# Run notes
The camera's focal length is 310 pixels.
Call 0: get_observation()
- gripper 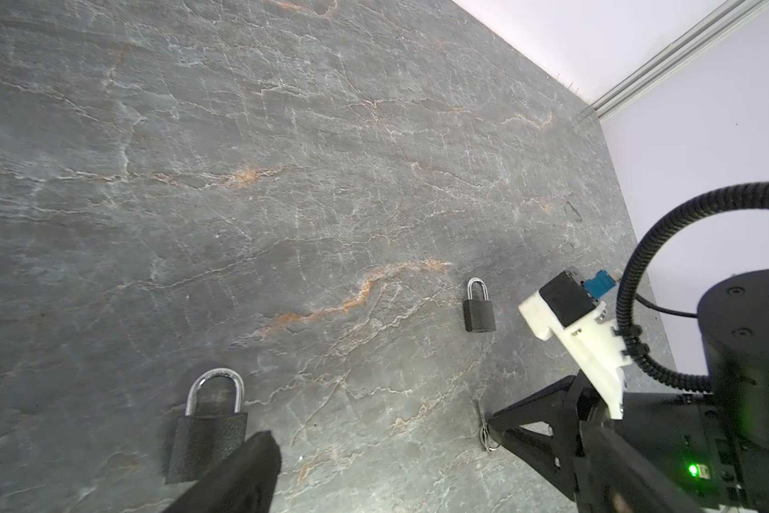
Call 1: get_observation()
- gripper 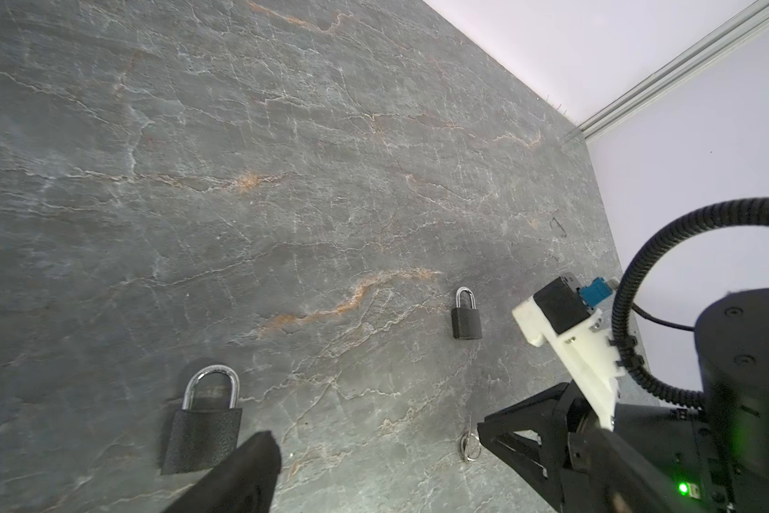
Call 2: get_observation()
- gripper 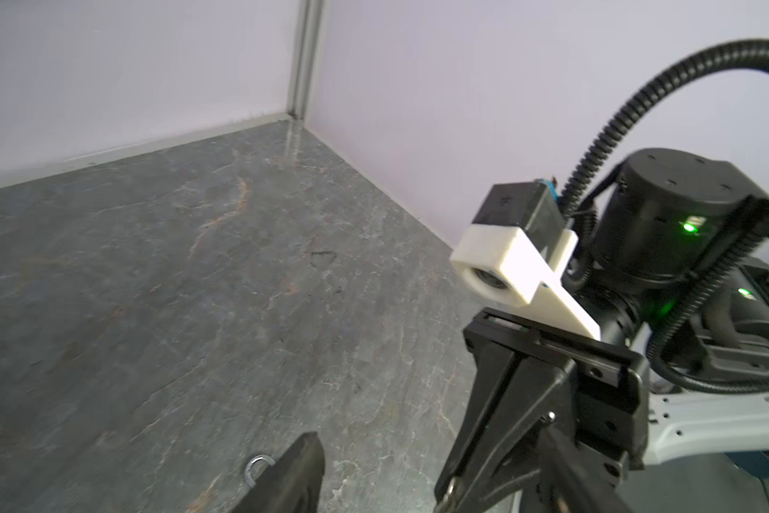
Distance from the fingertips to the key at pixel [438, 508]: 72 mm.
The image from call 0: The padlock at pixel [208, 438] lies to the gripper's left.
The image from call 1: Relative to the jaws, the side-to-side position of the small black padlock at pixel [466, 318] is 45 mm right.
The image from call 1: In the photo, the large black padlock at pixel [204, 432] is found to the left of the gripper.
